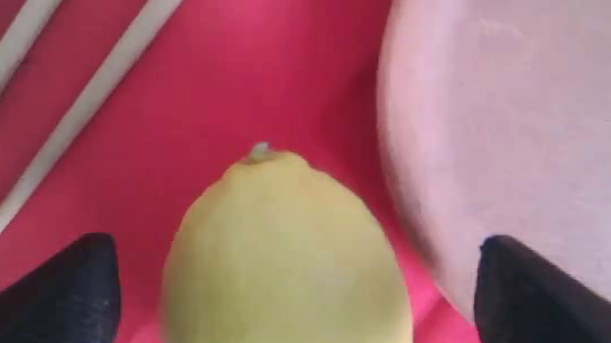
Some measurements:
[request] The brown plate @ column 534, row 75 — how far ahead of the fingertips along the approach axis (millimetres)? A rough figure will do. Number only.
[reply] 32
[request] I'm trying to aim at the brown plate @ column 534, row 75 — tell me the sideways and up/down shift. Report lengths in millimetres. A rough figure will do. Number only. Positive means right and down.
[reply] +58, -36
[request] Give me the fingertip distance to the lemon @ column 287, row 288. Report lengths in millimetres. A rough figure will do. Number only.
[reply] 16
